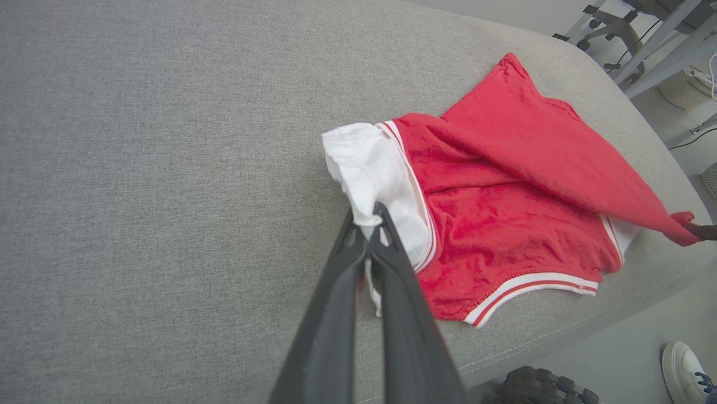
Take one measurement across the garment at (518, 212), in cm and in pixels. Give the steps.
True span ≈ 20.9 cm
Endpoints: (468, 93), (551, 287)
Span in the image = √((551 - 468)² + (287 - 93)²) = 211 px
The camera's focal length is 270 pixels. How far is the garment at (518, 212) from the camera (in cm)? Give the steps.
Distance = focal length · true span / span in the image = 270 · 20.9 / 211 = 26.7 cm
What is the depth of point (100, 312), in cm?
14.3
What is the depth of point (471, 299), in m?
0.20
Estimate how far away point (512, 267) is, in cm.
22.7
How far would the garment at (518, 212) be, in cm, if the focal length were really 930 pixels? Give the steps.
Distance = focal length · true span / span in the image = 930 · 20.9 / 211 = 92.1 cm
